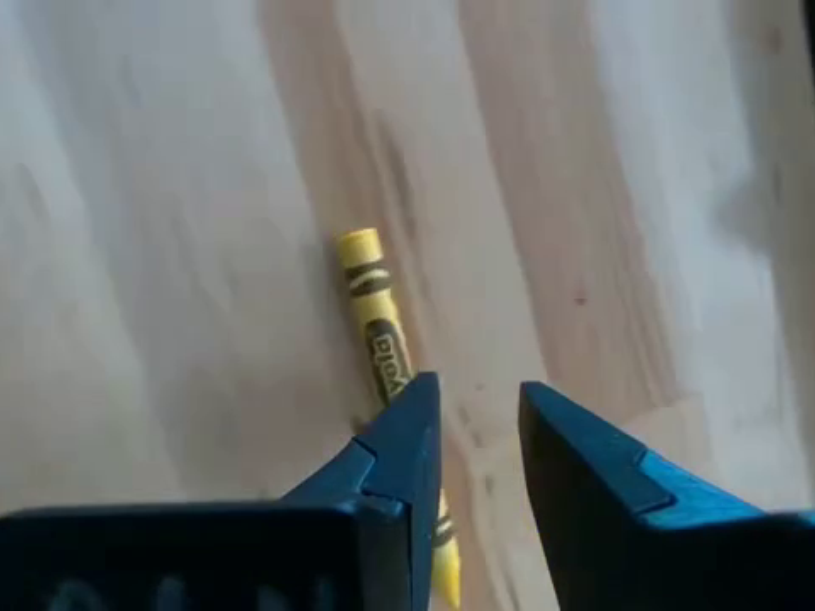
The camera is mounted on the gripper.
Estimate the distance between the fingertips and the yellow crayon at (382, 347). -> 31 millimeters
